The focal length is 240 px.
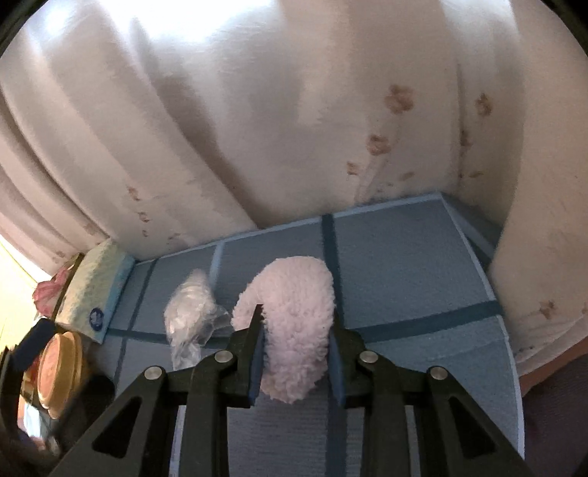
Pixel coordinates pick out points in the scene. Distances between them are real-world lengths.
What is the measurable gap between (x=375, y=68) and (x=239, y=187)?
0.472 ft

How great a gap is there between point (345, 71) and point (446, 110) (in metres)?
0.077

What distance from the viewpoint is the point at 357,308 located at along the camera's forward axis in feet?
0.451

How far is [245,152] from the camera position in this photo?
0.173 m

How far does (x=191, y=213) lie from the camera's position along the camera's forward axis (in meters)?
0.217

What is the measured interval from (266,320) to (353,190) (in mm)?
135

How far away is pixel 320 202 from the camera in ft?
0.682

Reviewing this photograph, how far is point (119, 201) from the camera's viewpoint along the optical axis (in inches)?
8.09

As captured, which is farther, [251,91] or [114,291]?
[114,291]

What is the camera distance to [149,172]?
0.175m

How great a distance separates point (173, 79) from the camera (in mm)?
122

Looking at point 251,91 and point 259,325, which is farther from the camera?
point 251,91

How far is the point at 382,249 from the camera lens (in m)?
0.161

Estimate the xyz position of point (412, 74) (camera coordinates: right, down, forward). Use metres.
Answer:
(0.072, -0.103, 0.107)

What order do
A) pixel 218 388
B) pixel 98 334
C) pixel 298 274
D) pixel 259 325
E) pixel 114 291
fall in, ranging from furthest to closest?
pixel 114 291 > pixel 98 334 > pixel 298 274 > pixel 259 325 > pixel 218 388

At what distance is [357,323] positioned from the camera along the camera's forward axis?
0.131 m

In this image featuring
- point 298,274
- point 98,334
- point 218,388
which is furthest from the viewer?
point 98,334

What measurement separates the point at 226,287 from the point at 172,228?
10.6cm

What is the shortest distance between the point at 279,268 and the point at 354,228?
8.3 cm

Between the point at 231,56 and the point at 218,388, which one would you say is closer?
the point at 218,388

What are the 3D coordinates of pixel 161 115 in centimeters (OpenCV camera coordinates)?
(-9.5, -9.1, 13.6)

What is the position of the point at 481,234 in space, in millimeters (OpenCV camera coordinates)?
(144, -5, 140)

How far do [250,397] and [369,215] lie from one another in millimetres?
163
